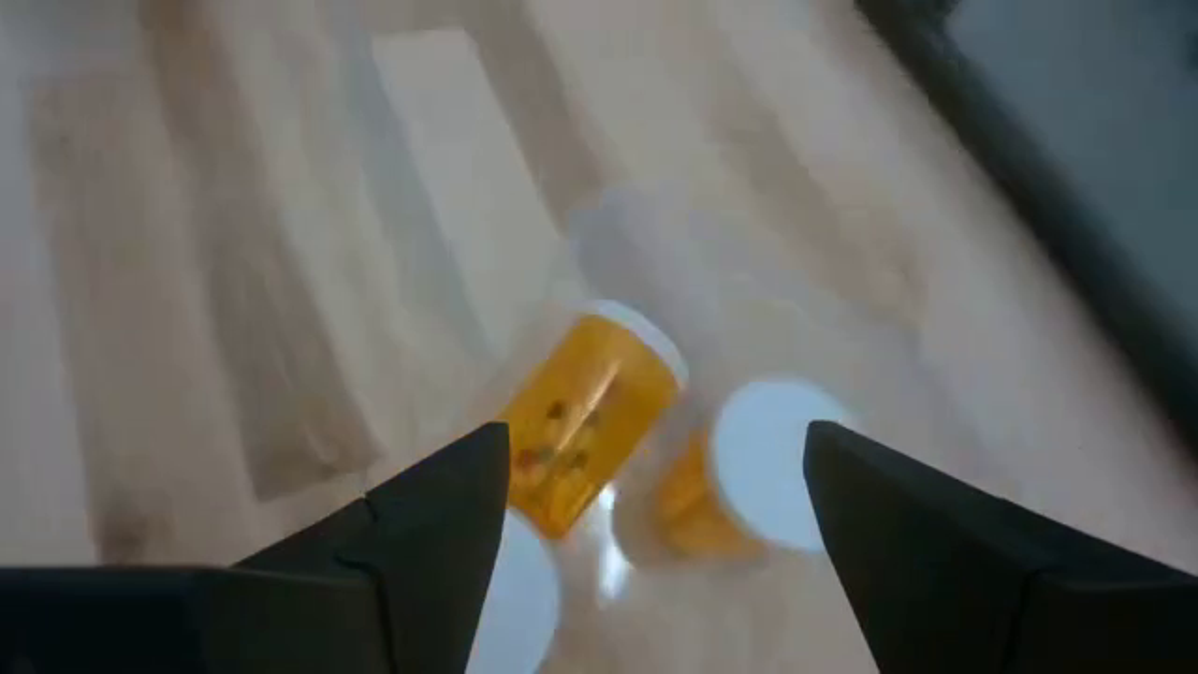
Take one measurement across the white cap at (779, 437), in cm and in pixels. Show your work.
Physical size ≈ 4.2 cm
Edges: (756, 534), (793, 379)
Apparent size = sqrt((793 - 756)^2 + (534 - 379)^2) = 159 px
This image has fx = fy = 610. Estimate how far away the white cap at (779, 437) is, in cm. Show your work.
Distance = focal length * physical size / apparent size = 610 * 4.2 / 159 = 16.1 cm
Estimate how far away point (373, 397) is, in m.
0.213
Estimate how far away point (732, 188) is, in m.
0.275
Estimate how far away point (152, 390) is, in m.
0.201
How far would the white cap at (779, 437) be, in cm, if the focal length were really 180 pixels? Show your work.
Distance = focal length * physical size / apparent size = 180 * 4.2 / 159 = 4.8 cm
